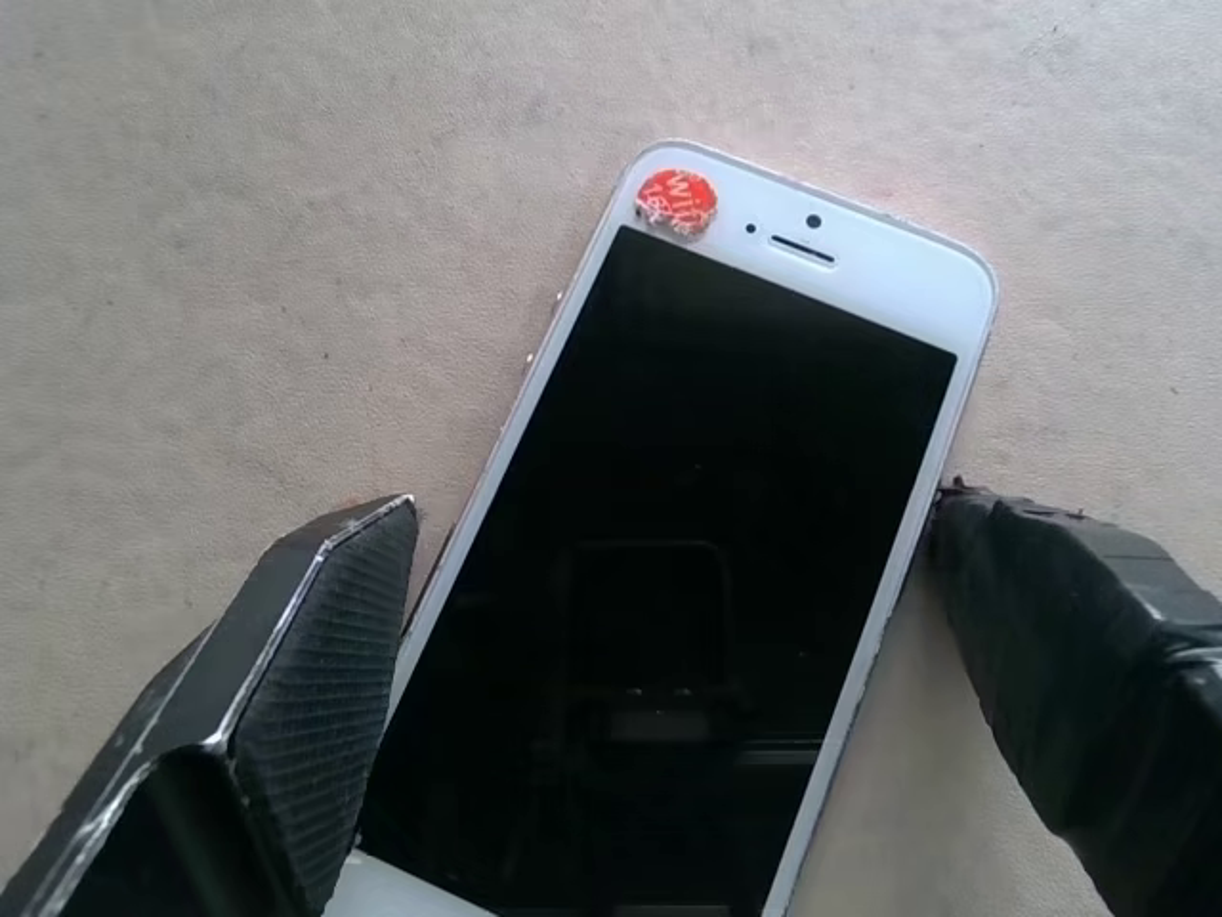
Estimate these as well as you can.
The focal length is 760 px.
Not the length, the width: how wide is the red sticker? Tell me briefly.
My estimate is 12mm.

